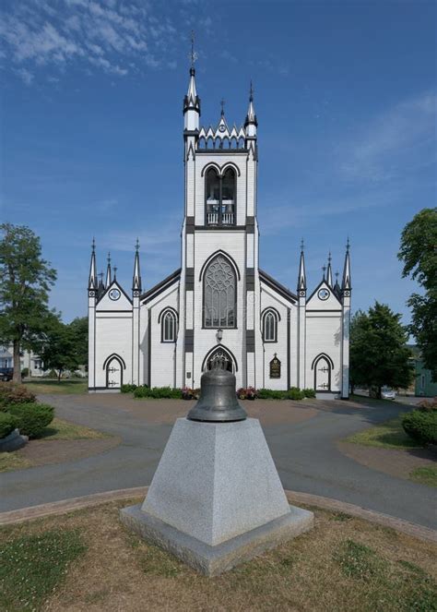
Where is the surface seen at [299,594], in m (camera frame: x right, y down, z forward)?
(0.86, 3.07, 4.24)

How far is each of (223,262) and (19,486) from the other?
2402cm

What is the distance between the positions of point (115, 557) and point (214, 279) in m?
26.1

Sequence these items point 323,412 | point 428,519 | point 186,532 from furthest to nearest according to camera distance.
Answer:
1. point 323,412
2. point 428,519
3. point 186,532

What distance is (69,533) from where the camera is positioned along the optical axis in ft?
18.5

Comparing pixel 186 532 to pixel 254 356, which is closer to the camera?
pixel 186 532

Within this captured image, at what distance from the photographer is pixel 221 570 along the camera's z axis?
15.1 feet

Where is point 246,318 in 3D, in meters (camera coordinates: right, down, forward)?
(2.09, 0.89, 29.61)

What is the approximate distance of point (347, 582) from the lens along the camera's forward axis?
4.51 meters

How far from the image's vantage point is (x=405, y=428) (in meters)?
12.5

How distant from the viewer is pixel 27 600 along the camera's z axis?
412cm

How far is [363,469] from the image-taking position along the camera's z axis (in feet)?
32.0

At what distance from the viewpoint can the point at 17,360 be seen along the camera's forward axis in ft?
116

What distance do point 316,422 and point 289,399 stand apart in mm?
10756

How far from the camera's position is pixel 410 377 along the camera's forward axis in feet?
105

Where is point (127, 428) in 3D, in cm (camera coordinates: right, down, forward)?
(-350, 472, 1534)

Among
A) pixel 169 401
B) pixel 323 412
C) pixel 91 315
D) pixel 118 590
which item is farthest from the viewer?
pixel 91 315

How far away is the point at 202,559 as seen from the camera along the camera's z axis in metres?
4.59

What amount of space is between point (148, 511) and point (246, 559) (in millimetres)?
1623

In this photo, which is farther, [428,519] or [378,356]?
[378,356]

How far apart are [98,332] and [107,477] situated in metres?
24.3

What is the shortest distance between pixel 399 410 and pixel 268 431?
42.5 ft

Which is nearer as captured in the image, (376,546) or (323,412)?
(376,546)
